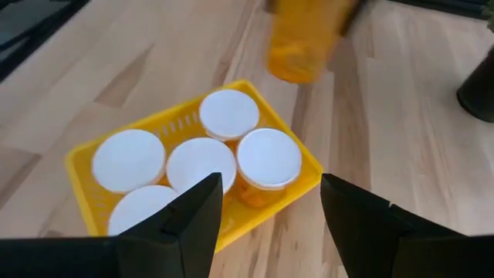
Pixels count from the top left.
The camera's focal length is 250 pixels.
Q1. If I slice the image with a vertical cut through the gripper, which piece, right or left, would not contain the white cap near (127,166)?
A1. right

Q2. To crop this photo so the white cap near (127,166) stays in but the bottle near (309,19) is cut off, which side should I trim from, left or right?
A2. right

